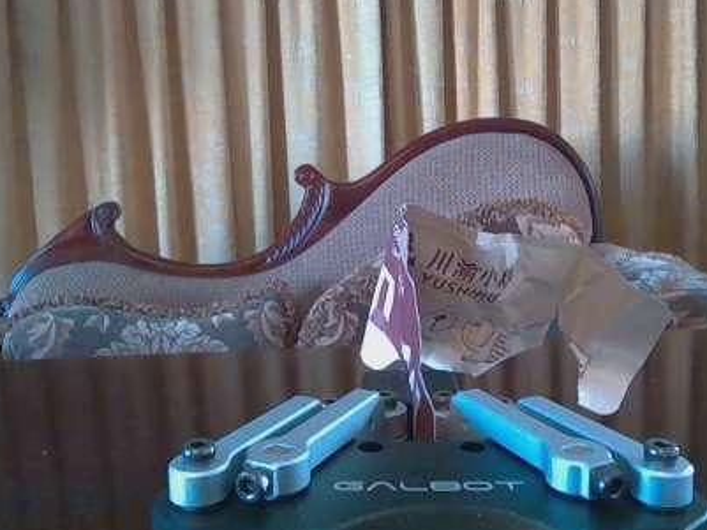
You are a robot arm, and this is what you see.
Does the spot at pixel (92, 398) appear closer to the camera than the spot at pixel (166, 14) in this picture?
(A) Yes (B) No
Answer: (A) Yes
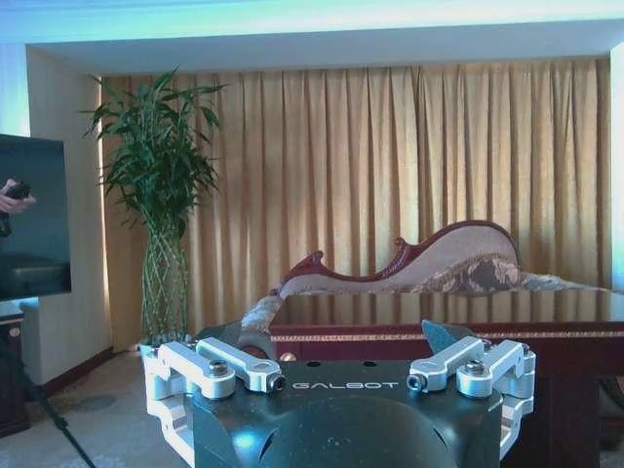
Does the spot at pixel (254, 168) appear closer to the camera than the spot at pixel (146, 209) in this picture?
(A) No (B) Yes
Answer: (A) No
